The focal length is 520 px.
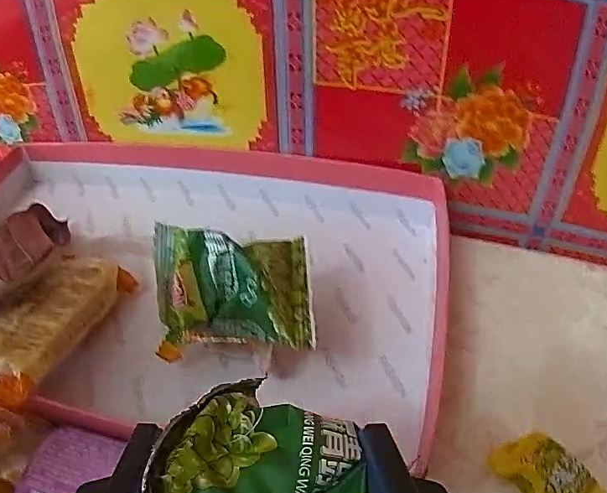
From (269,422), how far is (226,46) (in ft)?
0.676

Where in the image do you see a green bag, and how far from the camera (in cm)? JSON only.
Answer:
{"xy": [265, 487], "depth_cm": 9.8}

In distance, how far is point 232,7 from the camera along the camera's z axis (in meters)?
0.238

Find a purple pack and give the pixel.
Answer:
(68,474)

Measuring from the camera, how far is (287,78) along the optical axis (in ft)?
0.855

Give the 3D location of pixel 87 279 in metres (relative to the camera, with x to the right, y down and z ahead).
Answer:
(-0.101, 0.014, 0.227)

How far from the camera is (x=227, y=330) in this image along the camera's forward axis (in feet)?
0.641

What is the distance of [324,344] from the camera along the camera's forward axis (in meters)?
0.232

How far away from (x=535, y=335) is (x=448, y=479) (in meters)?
0.092

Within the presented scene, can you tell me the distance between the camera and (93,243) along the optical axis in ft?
0.931

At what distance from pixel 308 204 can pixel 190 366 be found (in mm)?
125

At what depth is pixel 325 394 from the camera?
0.213m

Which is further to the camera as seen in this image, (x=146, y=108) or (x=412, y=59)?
(x=146, y=108)

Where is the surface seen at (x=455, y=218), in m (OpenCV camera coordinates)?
(0.090, -0.018, 0.297)

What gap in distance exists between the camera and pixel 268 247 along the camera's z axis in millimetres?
214

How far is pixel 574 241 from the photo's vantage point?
0.933 feet

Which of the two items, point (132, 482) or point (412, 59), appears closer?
point (132, 482)

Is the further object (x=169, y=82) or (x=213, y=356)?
(x=169, y=82)
